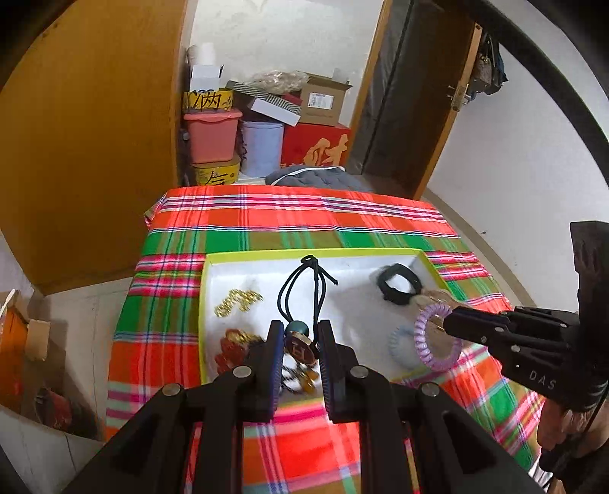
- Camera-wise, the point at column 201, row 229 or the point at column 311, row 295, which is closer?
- The point at column 311, row 295, by the look of it.
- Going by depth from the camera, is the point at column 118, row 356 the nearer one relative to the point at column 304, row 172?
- yep
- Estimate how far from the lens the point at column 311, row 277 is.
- About 26.6 cm from the camera.
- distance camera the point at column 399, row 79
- The depth is 126.6 cm.
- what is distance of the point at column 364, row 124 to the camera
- Roughly 152.1 cm from the viewpoint.
